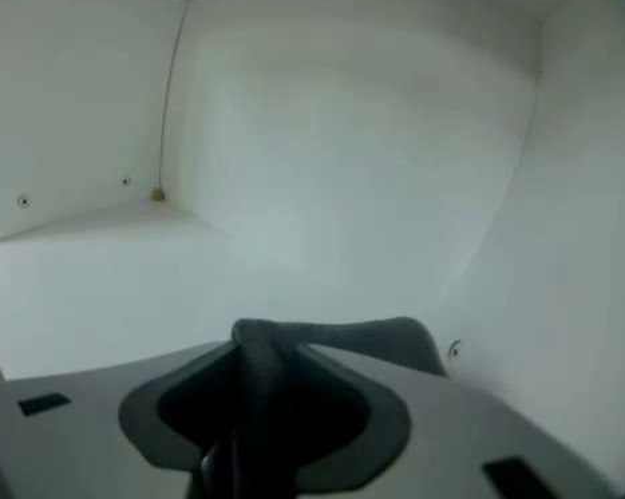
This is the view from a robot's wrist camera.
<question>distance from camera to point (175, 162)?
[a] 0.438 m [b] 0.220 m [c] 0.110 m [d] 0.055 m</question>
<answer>b</answer>
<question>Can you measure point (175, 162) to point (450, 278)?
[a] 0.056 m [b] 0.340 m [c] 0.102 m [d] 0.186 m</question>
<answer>b</answer>
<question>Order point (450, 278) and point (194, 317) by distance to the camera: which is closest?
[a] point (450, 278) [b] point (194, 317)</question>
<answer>b</answer>
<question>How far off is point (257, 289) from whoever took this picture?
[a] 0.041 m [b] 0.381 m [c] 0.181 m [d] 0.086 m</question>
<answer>c</answer>
